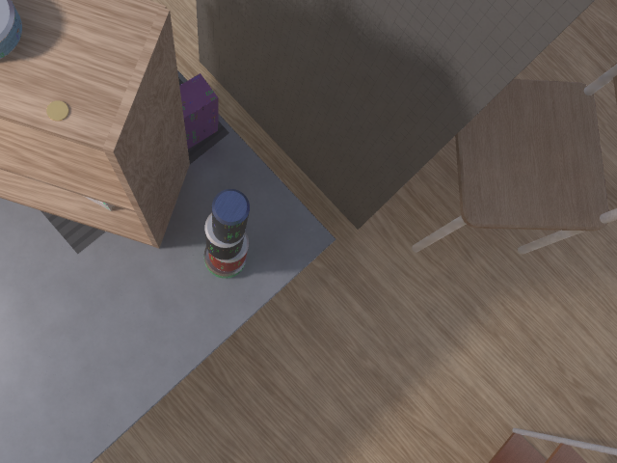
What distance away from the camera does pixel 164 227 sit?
1.17m

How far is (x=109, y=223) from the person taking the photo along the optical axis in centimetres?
117.8

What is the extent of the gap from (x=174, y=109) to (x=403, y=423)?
1.40 m

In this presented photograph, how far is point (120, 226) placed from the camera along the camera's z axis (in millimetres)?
1180

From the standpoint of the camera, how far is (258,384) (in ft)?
6.20

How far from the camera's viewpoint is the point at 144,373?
1138 mm

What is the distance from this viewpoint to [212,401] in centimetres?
185.6

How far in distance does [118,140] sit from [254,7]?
3.171ft

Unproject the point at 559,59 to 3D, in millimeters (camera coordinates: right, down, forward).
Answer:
(957, -657, 2326)

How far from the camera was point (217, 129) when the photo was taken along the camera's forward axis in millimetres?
1260

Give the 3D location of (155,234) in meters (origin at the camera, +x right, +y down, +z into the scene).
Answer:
(-0.286, 0.006, 1.100)

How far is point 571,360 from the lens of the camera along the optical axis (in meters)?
2.06

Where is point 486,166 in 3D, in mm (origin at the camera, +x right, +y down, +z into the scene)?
(488, -179, 1666)

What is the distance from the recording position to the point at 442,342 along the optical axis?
2010mm
